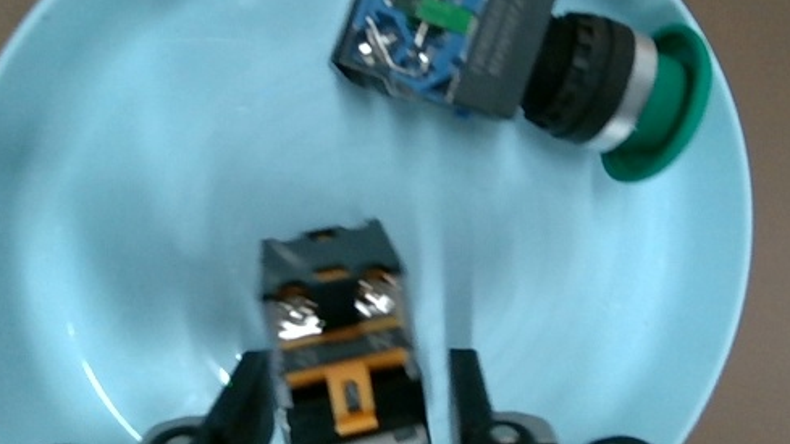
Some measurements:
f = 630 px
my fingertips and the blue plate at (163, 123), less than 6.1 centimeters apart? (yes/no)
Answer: no
